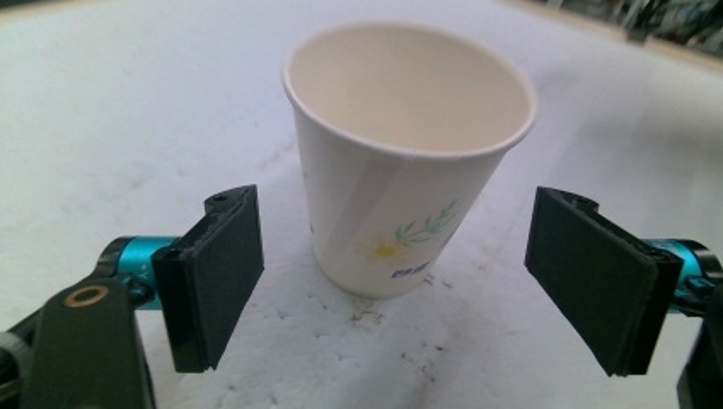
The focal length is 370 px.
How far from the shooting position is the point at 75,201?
6.33 inches

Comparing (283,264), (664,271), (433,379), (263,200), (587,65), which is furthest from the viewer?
(587,65)

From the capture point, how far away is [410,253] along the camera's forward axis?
0.12 m

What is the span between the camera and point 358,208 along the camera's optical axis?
0.10 m

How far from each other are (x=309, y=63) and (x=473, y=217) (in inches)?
4.37

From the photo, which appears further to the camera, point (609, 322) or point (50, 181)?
point (50, 181)

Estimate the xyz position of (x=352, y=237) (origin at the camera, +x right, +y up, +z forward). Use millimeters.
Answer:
(-3, -11, 116)

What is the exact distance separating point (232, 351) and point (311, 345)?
2.7cm

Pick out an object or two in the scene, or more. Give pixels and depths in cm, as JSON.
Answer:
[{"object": "cup", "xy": [410, 171], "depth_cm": 8.7}]

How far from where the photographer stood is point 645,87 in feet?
1.03

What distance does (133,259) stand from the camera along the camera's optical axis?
0.253 feet

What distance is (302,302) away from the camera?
0.14 metres

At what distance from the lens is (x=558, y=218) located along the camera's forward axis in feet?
0.29

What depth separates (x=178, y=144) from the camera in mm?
194

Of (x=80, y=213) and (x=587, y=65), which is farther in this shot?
(x=587, y=65)

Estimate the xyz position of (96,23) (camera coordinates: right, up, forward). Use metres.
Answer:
(-0.199, 0.136, 0.276)

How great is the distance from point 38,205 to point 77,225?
2.3 cm

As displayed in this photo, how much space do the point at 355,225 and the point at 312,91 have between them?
1.76 inches
